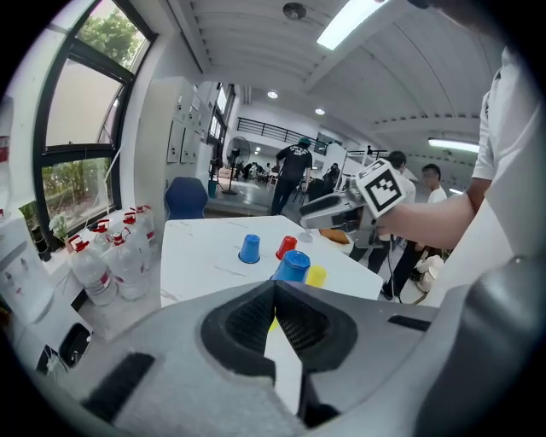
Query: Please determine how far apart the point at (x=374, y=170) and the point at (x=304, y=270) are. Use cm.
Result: about 20.0 centimeters
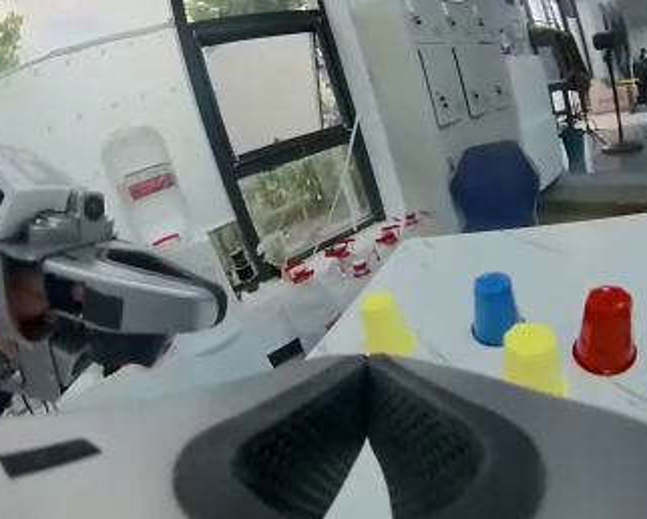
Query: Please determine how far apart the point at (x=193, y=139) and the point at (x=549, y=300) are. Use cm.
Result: about 176.5 centimeters
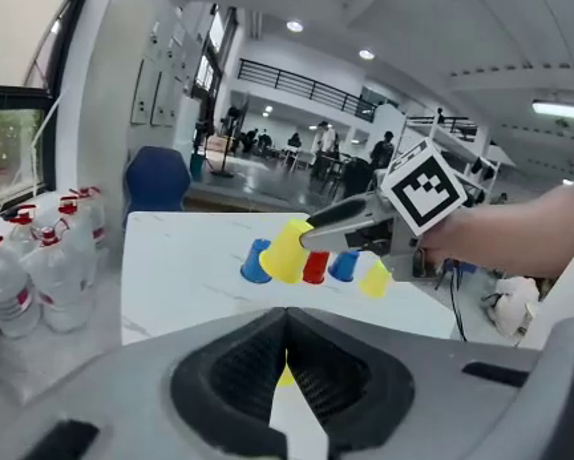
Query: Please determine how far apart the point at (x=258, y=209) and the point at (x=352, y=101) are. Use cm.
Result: about 407.2 centimeters
